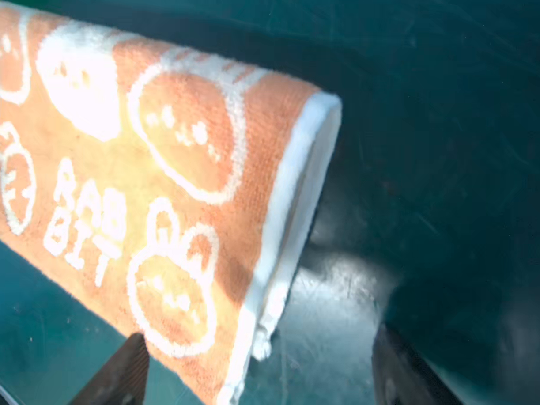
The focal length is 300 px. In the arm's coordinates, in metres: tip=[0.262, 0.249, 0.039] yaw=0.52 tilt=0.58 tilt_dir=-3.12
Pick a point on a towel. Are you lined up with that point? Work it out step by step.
Towel: pixel (137, 160)
Where the gripper would land: (271, 312)
Offset right in the image ≈ -0.052 m
Offset up in the image ≈ 0.053 m
Image right, in the arm's axes = (cos(yaw), sin(yaw)) = (cos(0.52), sin(0.52)) = (0.868, 0.497)
Image up, in the arm's axes = (-sin(yaw), cos(yaw)) = (-0.497, 0.868)
Move = offset right × image right + offset up × image up = -0.052 × (0.868, 0.497) + 0.053 × (-0.497, 0.868) = (-0.071, 0.020) m
New position = tip + move = (0.262, 0.249) + (-0.071, 0.020) = (0.191, 0.269) m
Distance to move = √((-0.071)² + 0.020²) = 0.074 m
Lined up (within 0.02 m)? 0.074 ≥ 0.02, so no
